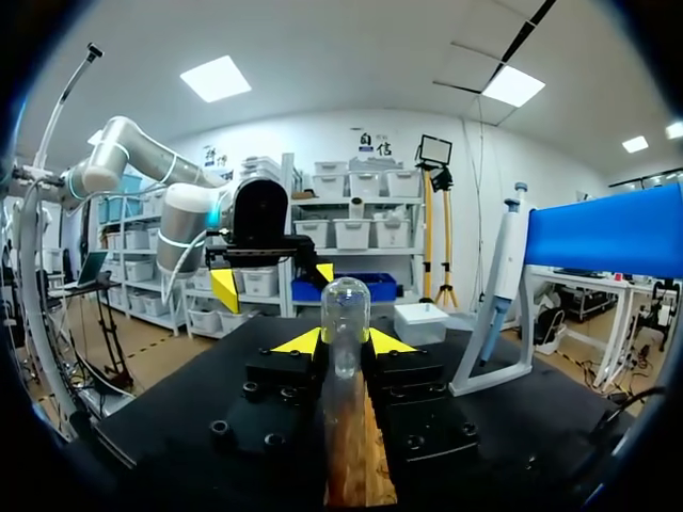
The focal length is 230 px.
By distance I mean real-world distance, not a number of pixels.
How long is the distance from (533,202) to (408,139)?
1.938m

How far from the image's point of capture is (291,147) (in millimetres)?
2349

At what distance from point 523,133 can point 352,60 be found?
2667 millimetres

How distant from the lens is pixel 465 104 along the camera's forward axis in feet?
6.422

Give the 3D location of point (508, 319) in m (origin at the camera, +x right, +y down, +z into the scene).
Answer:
(1.999, 0.869, 2.141)

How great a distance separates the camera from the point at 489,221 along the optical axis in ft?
7.400

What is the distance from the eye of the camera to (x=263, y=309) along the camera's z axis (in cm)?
211.2

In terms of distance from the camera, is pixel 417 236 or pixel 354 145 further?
pixel 354 145

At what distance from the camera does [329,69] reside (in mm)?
1626

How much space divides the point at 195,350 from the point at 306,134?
8.475ft

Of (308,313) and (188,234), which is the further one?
(308,313)

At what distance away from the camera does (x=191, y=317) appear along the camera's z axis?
1.828m

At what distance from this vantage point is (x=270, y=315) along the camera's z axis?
2.043 m

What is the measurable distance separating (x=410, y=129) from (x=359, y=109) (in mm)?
655

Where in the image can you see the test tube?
(344, 321)

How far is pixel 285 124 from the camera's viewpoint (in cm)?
235.3

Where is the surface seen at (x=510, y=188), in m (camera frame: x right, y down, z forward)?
(2.111, -0.778, 2.247)

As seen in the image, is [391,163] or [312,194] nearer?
[312,194]
